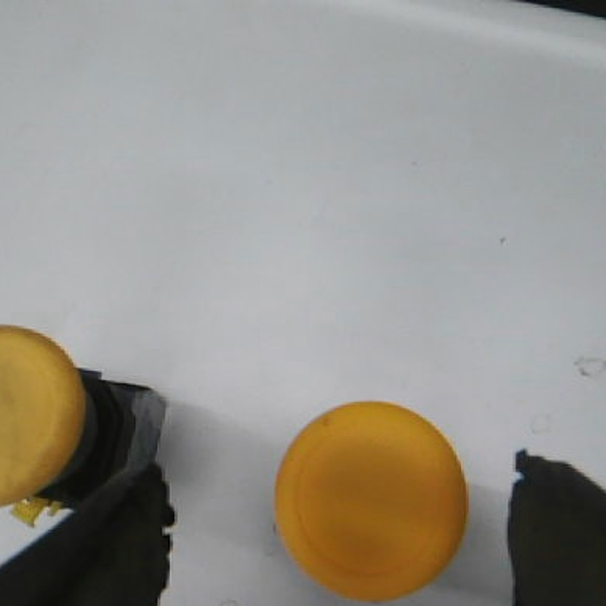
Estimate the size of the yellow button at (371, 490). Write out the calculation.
Actual size ~ 3.9 cm
Opposite edges: (371, 402), (371, 602)
Size in pixels = 602 - 402 = 200 px
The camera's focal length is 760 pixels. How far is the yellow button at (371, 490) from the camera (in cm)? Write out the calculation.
Depth = focal length * actual size / size in pixels = 760 * 3.9 / 200 = 14.8 cm
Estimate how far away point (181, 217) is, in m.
0.251
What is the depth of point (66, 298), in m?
0.246
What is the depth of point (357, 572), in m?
0.147
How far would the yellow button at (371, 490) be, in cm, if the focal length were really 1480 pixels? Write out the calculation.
Depth = focal length * actual size / size in pixels = 1480 * 3.9 / 200 = 28.9 cm
